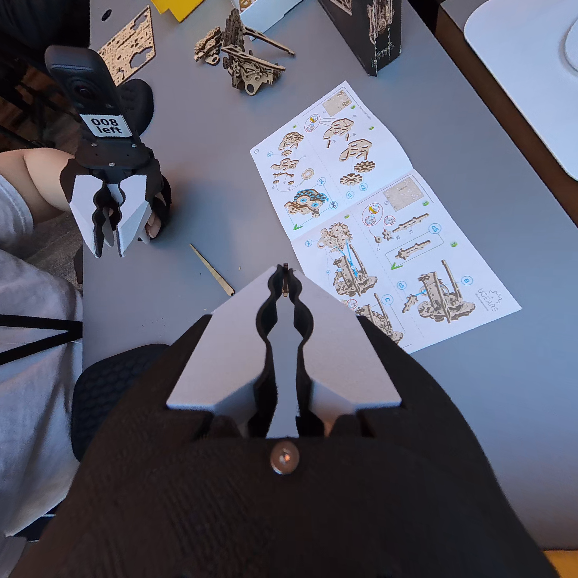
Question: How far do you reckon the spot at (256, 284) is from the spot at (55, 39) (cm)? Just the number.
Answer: 129.5

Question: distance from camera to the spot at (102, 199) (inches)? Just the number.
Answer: 9.9

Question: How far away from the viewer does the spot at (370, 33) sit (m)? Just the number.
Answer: 0.236

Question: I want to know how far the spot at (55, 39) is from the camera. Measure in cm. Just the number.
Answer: 79.2

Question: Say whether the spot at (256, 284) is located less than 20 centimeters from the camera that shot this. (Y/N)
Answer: Y.

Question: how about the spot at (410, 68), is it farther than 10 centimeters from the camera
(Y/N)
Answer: Y.

